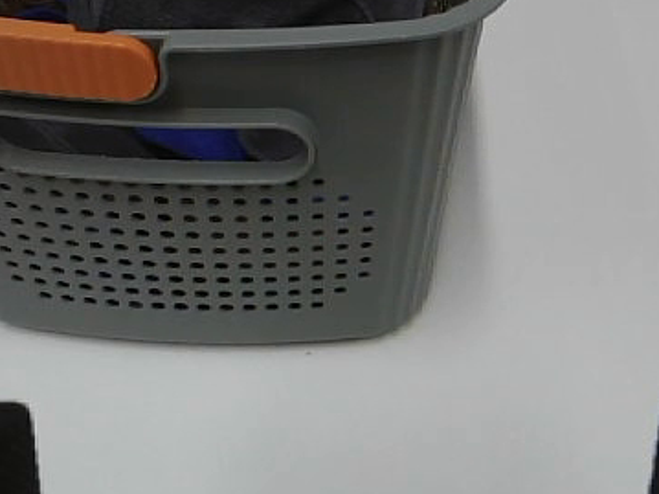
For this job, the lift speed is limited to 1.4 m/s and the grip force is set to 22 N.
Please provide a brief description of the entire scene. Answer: A grey plastic basket with rows of small holes and an orange handle stands on a plain white surface. Dark and blue material is visible inside it. Dark shapes, possibly parts of a gripper, appear at the lower edges of the view.
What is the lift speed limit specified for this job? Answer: The lift speed limit is 1.4 m/s.
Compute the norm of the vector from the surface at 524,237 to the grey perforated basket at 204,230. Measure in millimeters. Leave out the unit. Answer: 201
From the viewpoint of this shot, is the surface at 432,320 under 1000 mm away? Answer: Yes
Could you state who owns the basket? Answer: The owner of the basket cannot be determined from the photo.
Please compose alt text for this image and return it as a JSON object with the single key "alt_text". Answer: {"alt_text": "Grey perforated plastic basket with an orange handle on a white surface"}
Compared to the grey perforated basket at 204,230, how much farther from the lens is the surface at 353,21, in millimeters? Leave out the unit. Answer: 94
